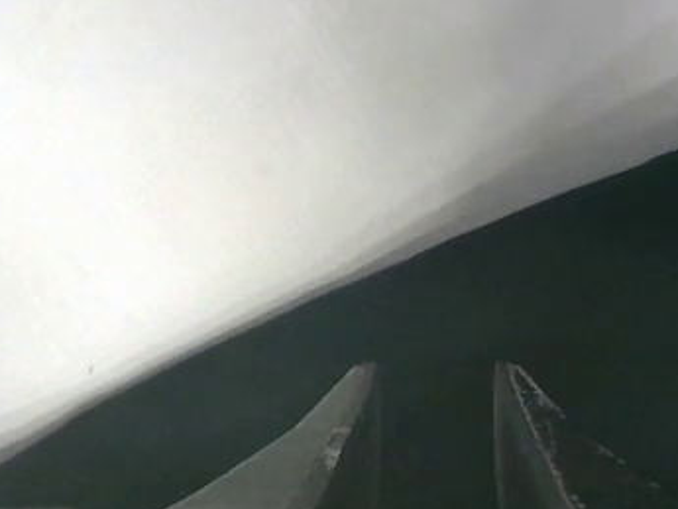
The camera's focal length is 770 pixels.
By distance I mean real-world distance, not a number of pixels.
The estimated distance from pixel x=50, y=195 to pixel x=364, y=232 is 10 cm.
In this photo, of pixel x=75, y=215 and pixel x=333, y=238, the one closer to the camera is pixel x=333, y=238.
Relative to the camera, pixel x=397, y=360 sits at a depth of 21 cm.
